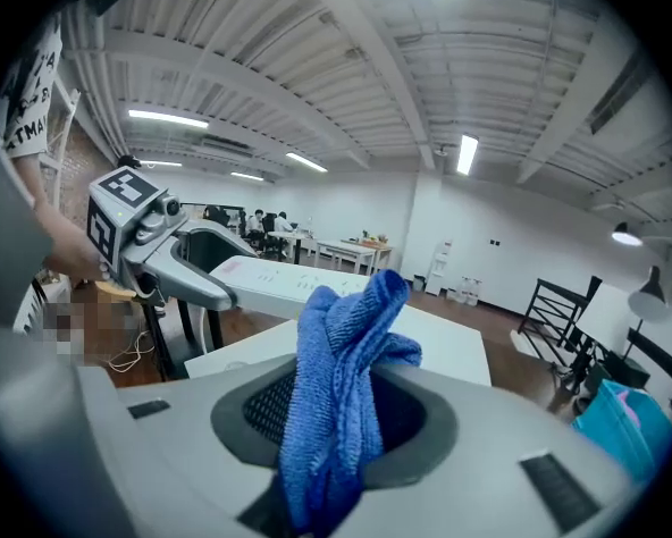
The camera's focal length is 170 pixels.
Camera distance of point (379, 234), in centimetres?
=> It's 409.0 cm away.
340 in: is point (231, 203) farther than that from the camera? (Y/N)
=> N
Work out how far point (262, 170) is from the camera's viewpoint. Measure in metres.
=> It's 5.113 m away.
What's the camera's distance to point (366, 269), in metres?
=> 4.133 m or so.
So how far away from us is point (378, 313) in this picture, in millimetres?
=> It's about 90 mm away.
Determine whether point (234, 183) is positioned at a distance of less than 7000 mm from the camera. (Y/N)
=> Y
